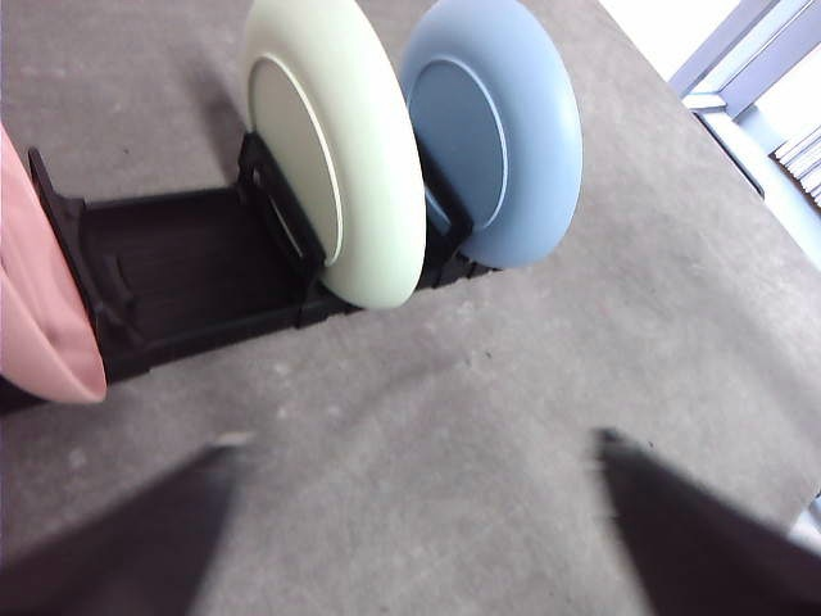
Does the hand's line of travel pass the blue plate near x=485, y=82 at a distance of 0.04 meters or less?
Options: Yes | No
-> No
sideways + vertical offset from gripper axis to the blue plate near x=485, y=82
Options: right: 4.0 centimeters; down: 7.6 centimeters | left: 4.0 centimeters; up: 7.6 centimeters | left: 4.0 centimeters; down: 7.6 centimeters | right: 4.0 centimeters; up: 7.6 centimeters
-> right: 4.0 centimeters; up: 7.6 centimeters
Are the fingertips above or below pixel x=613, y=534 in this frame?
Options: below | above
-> above
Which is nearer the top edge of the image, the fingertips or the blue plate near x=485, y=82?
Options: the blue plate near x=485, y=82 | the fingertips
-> the blue plate near x=485, y=82
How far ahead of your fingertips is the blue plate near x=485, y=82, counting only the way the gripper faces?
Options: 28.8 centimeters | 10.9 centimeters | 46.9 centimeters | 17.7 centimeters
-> 28.8 centimeters
